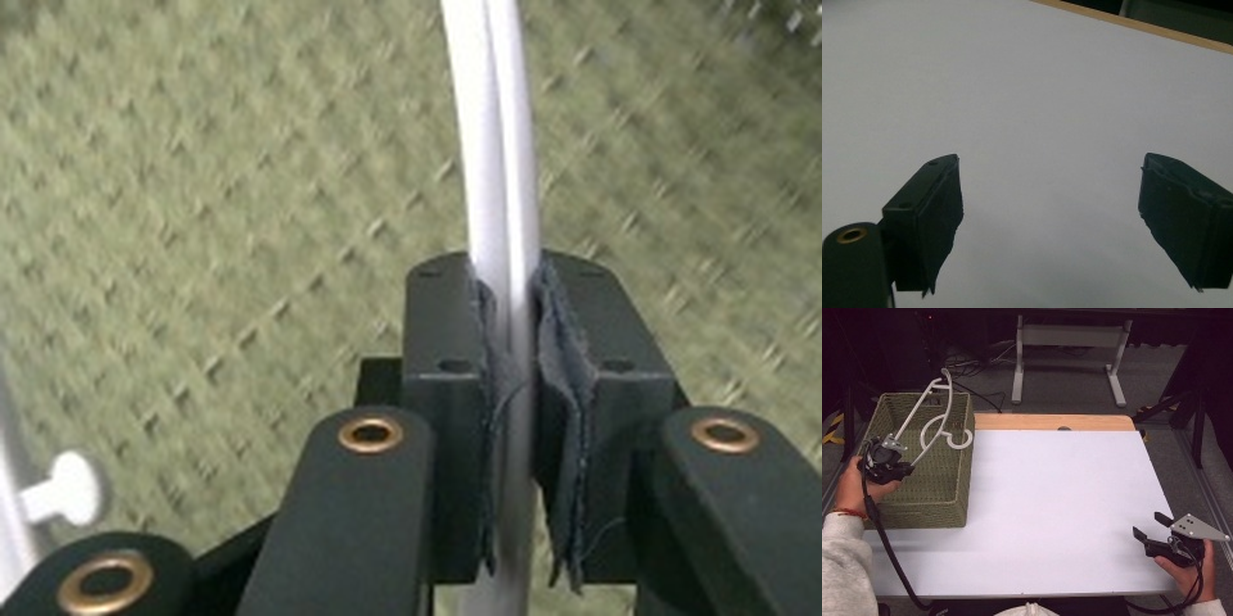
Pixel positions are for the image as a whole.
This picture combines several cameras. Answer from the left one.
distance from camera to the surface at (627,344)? 87 millimetres or so.
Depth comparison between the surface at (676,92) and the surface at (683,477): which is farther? Looks like the surface at (676,92).
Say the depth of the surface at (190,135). Close to 250 millimetres.
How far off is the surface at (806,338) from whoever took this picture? Around 185 millimetres.
